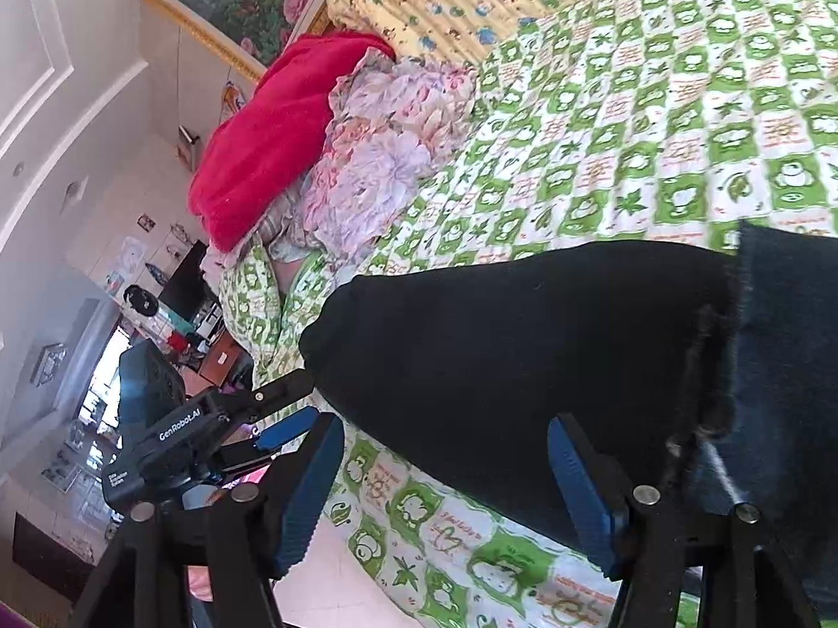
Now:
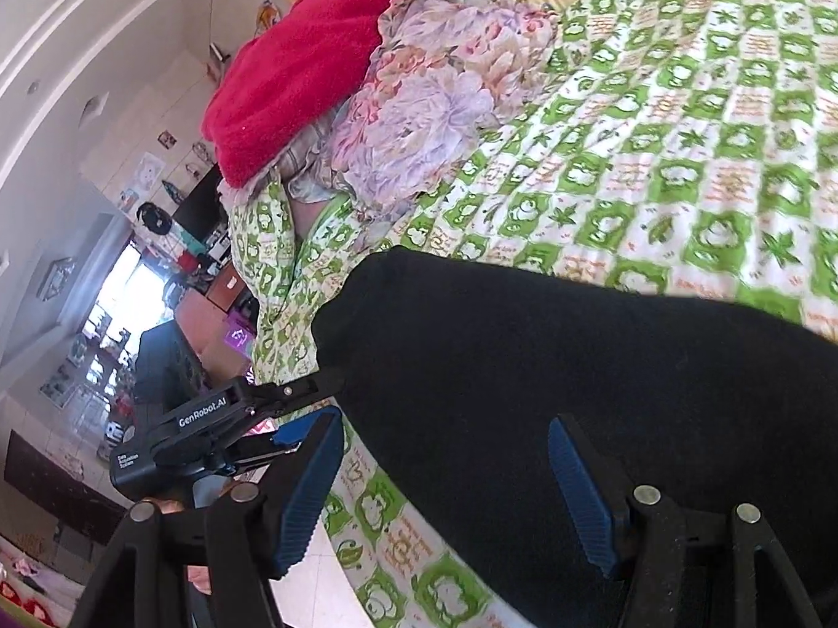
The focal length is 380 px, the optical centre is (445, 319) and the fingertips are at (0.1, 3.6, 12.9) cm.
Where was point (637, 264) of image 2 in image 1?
[527, 246]
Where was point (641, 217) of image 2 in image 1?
[531, 215]
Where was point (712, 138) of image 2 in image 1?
[585, 142]
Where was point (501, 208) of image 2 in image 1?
[436, 235]
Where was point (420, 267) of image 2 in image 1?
[375, 286]
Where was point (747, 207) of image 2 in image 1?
[606, 183]
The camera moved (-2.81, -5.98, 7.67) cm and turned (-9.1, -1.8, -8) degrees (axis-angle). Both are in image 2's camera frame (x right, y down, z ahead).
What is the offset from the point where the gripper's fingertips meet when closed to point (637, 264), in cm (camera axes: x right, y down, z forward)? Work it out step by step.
In image 1: (527, 246)
Lens distortion: too large to triangulate
Depth by eye ≈ 20.0 cm
Right of the camera ≈ 11.3 cm
Down from the camera ≈ -3.2 cm
From the fingertips = (right, down, depth) - fingertips = (11.3, -3.2, 20.0) - (0.1, 3.6, 12.9) = (11.2, -6.8, 7.1) cm
Between the fingers? no
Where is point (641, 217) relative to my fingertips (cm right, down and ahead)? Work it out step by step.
In image 1: (531, 215)
Lens distortion: too large to triangulate
Depth by eye ≈ 21.6 cm
Right of the camera ≈ 12.7 cm
Down from the camera ≈ -6.6 cm
From the fingertips = (right, down, depth) - fingertips = (12.7, -6.6, 21.6) - (0.1, 3.6, 12.9) = (12.6, -10.2, 8.7) cm
Between the fingers? no
